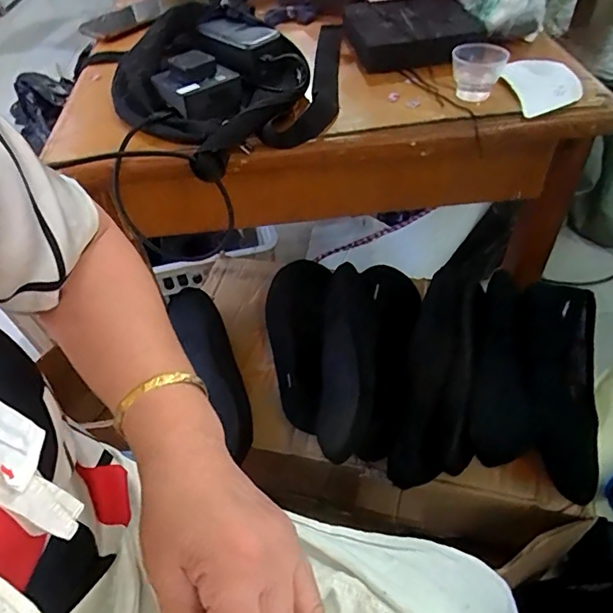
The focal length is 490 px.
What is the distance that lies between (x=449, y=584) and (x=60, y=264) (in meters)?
0.35

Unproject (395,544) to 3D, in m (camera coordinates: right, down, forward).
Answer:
(0.073, 0.195, 0.403)

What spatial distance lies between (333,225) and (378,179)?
26.51 inches

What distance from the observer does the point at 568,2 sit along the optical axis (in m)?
1.32

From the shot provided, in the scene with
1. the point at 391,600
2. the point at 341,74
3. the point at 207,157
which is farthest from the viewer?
the point at 341,74

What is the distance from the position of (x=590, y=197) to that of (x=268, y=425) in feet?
3.14

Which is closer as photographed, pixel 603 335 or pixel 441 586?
pixel 441 586

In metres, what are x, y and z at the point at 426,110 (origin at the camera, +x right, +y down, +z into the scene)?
(0.127, -0.206, 0.519)

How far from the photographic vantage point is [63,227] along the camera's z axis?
30.4 centimetres

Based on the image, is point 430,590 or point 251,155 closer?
point 430,590

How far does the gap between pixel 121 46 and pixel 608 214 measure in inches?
42.00

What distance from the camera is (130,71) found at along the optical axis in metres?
0.57

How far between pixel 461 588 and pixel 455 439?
190mm

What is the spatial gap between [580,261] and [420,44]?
793 mm

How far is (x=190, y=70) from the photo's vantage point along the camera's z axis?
0.54m

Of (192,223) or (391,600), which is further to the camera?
(192,223)

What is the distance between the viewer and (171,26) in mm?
623

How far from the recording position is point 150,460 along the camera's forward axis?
10.95 inches

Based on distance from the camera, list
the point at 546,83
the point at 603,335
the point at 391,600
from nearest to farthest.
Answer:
the point at 391,600
the point at 546,83
the point at 603,335

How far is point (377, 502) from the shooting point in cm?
58.6

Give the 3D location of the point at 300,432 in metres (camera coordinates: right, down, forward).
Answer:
(-0.008, 0.154, 0.601)

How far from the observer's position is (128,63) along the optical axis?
1.915 feet

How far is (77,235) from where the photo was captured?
319 mm
